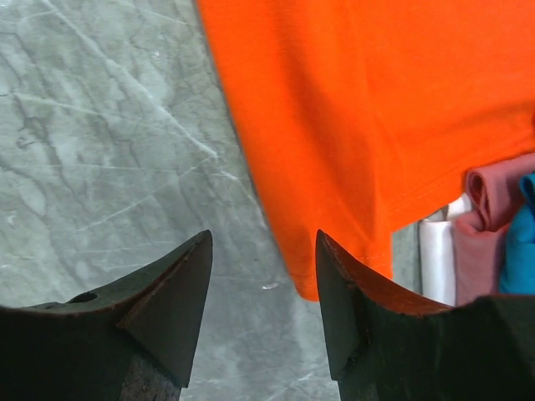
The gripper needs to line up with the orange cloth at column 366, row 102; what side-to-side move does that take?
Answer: right: 1.9 in
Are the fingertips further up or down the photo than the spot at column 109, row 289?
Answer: up
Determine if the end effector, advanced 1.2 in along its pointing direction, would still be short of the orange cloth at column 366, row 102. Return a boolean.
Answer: true
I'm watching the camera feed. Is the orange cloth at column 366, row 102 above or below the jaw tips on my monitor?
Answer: above
